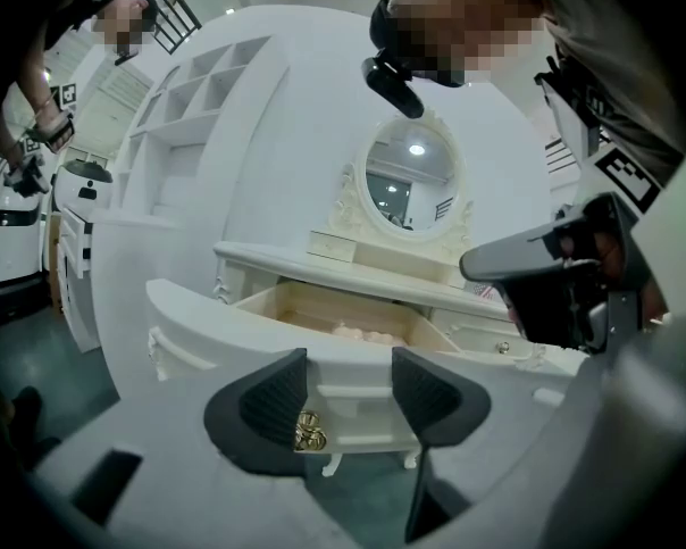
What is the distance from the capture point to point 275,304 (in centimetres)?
32.6

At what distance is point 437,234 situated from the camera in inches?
26.54

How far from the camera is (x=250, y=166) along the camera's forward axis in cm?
70.1

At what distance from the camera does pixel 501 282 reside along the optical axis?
0.10 meters

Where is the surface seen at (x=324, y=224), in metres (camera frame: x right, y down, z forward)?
(-0.081, -0.213, 0.710)

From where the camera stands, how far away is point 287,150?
2.243 ft

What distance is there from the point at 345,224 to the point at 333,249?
0.16 metres

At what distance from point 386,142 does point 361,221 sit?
16.51 inches

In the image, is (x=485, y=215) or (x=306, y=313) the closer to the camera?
(x=306, y=313)

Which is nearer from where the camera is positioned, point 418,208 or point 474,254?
point 474,254

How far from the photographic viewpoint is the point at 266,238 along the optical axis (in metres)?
0.74

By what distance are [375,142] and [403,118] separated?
194 mm

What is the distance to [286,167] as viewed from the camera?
2.277 feet

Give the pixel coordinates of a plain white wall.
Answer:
(316, 104)

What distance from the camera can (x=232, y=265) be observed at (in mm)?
331

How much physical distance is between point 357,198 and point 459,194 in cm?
49.1

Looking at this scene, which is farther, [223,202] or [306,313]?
[223,202]

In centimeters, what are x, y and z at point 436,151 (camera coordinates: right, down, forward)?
(45.8, -60.5, 66.2)
